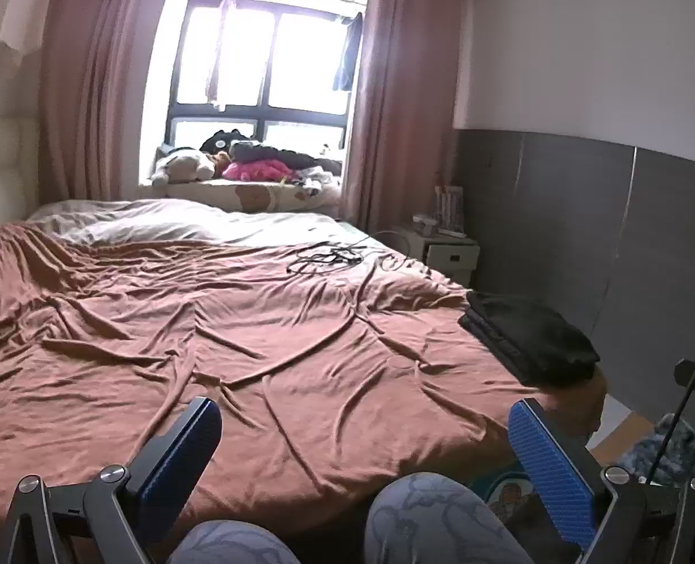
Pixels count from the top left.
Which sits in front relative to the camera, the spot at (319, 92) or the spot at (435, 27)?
The spot at (435, 27)
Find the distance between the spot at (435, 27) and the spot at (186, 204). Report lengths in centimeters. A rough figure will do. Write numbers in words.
One hundred eighty-three centimetres
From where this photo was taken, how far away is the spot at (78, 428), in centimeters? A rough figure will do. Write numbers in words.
Thirty-six centimetres
